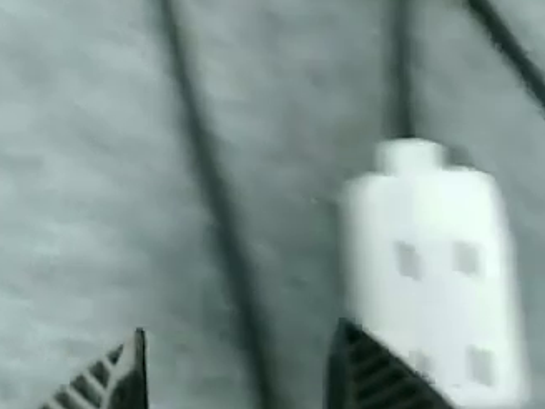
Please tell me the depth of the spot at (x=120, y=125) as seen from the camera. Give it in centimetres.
15.3 centimetres.
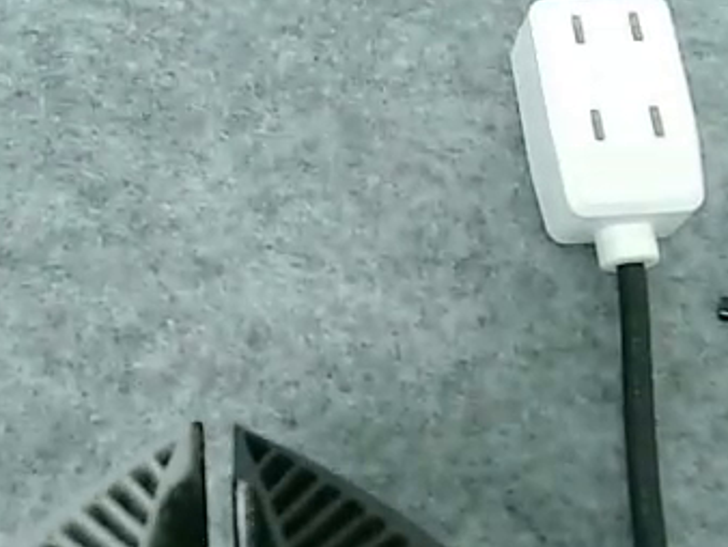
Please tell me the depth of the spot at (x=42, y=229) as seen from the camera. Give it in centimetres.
16.6 centimetres.
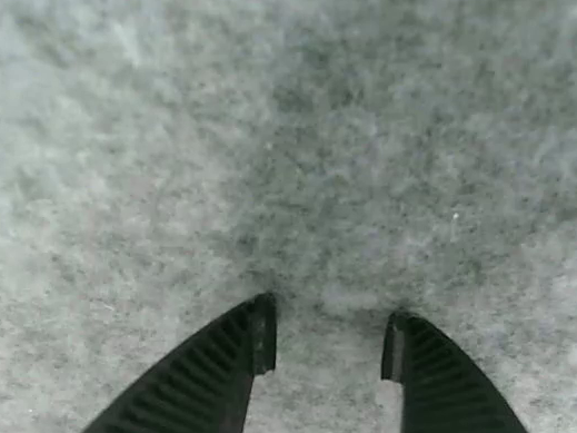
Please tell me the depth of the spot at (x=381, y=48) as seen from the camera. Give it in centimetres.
9.9 centimetres.
